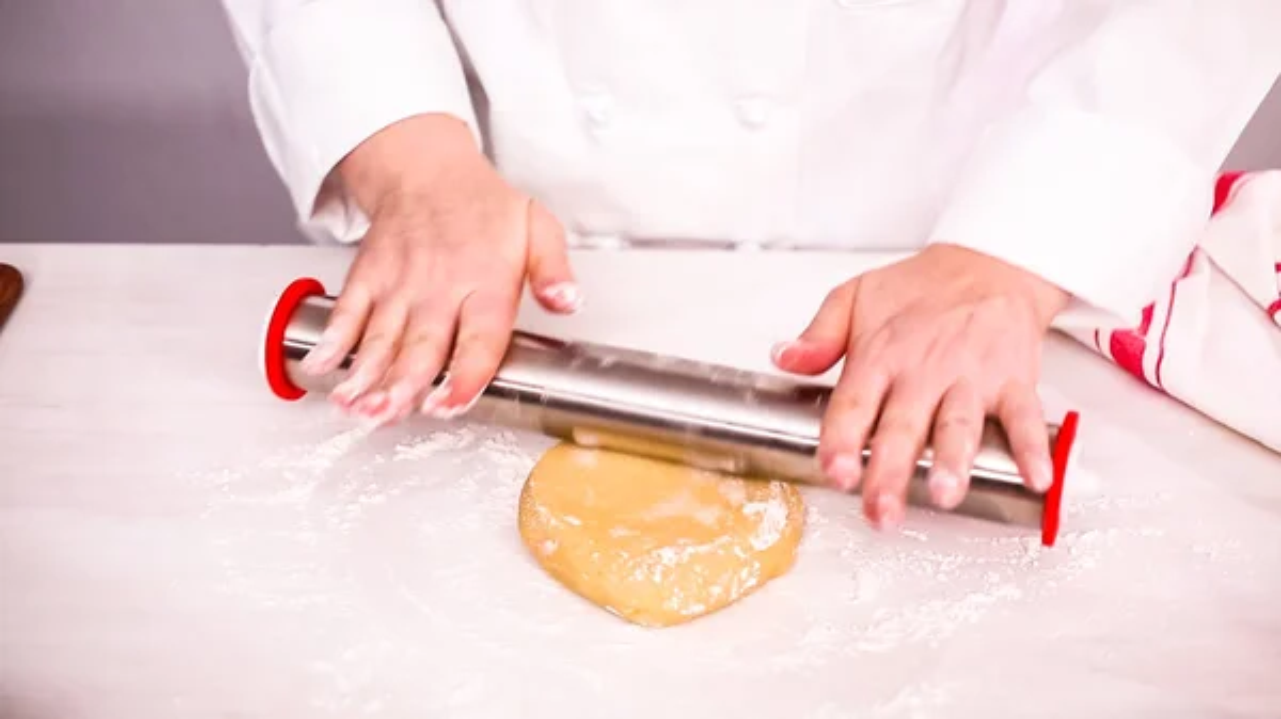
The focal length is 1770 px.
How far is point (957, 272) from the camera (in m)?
0.964
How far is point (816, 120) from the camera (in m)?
1.117
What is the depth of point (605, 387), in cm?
92.4
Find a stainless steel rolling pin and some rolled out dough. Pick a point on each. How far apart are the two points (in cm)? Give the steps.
Stainless steel rolling pin: at (671, 412), depth ≈ 91.2 cm
Rolled out dough: at (656, 532), depth ≈ 90.5 cm
Offset in the image plane ≈ 6.2 cm
Depth offset = 91.2 - 90.5 = 0.7 cm
Total distance = √(offset in the image plane² + depth offset²) = √(6.2² + 0.7²) = 6.2 cm
